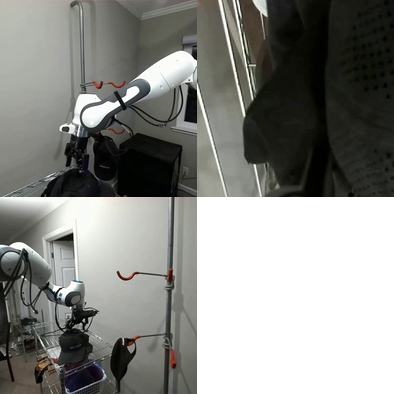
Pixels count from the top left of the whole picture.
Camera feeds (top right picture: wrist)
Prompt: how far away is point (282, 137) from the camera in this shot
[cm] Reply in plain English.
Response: The estimated depth of point (282, 137) from the camera is 21.9 centimeters.

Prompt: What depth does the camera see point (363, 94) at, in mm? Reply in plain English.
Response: From the lens, point (363, 94) is about 176 millimeters away.

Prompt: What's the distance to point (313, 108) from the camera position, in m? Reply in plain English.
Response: Along the camera's viewing axis, point (313, 108) is 0.209 meters out.

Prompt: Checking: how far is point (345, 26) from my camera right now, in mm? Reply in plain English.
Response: From where the picture was taken, point (345, 26) is about 181 millimeters away.

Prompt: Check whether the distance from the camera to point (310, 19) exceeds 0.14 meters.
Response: Yes.

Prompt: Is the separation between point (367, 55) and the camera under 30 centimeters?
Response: Yes.

